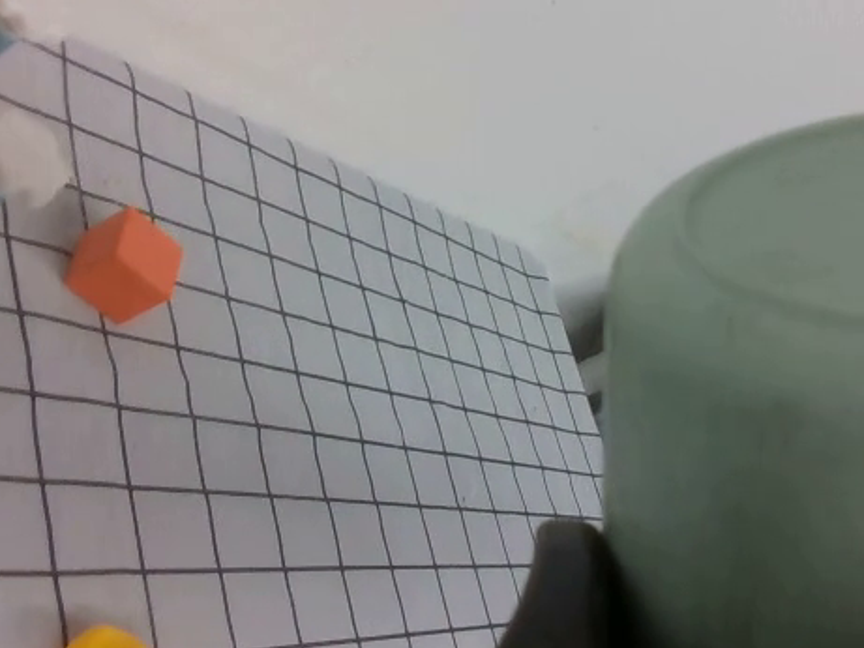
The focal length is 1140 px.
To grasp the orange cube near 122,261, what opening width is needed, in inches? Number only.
1.5
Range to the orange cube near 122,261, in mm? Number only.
429
